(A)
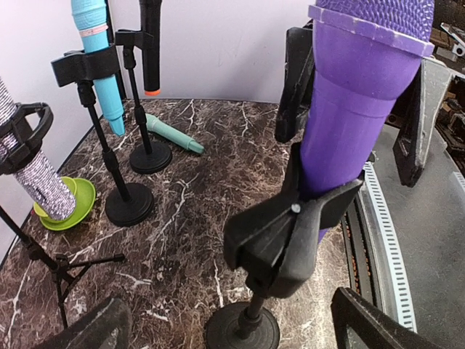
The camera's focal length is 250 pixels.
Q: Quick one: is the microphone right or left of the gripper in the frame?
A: Left.
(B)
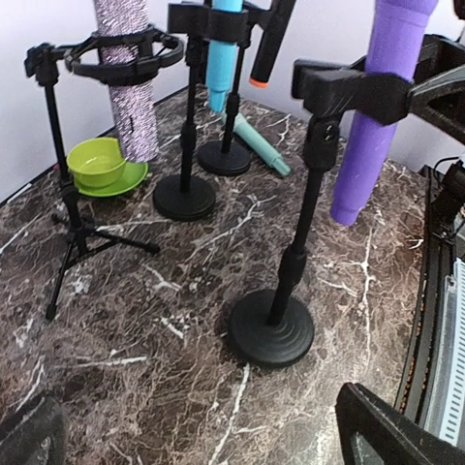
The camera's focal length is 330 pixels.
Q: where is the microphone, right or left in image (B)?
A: Right.
